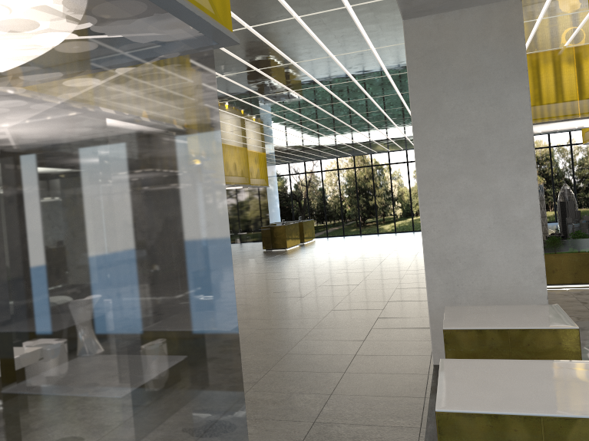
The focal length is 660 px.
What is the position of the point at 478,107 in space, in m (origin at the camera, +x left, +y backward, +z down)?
(-2.66, -10.58, -1.68)

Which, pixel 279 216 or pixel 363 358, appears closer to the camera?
pixel 363 358

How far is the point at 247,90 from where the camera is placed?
18.0 metres

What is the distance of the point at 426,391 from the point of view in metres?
9.40

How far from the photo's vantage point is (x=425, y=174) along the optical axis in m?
10.8

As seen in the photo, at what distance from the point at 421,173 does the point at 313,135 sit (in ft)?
71.3

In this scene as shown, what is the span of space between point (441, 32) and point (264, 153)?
29.3 m

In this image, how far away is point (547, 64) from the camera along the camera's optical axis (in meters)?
17.8

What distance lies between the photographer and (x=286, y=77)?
1689 centimetres

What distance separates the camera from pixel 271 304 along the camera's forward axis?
18.1 m

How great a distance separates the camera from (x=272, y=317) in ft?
52.8

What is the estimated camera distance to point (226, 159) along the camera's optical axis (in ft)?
104

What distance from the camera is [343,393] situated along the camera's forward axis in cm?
940

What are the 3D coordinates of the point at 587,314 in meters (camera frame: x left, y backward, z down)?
(-5.60, -14.45, 1.86)

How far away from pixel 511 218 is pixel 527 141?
115 centimetres

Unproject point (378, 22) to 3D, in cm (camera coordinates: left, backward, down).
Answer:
(-151, -1279, -368)

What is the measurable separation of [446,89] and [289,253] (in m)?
26.9

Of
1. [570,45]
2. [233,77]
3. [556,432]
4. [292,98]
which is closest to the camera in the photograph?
[556,432]

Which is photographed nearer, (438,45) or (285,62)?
(438,45)

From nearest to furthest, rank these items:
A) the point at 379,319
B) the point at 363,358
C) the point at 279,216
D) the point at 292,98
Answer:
the point at 363,358 < the point at 379,319 < the point at 292,98 < the point at 279,216

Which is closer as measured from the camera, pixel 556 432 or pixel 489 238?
pixel 556 432

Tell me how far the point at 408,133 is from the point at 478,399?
32579 mm

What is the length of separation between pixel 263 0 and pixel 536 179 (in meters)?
4.83
